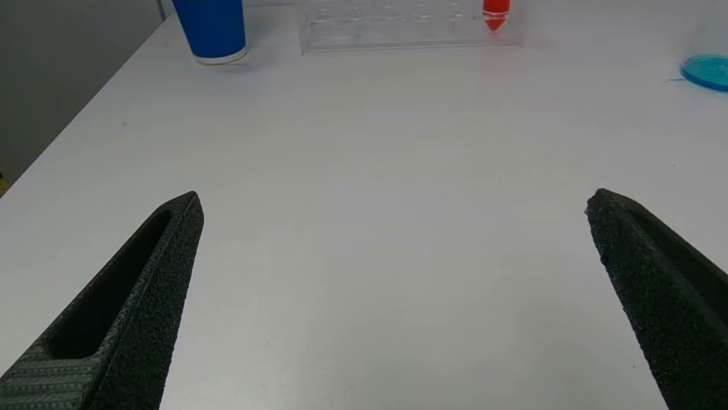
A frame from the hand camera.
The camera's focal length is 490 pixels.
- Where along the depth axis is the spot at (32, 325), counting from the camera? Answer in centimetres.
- Approx. 26.6 cm
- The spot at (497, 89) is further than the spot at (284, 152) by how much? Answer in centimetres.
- Approx. 6.4 cm
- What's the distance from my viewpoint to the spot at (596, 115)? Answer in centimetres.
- Approx. 41.1 cm
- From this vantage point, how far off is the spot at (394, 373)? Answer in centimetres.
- Approx. 23.2 cm
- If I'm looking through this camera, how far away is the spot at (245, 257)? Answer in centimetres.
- Approx. 30.0 cm
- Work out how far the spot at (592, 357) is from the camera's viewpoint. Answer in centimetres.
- Approx. 23.4 cm
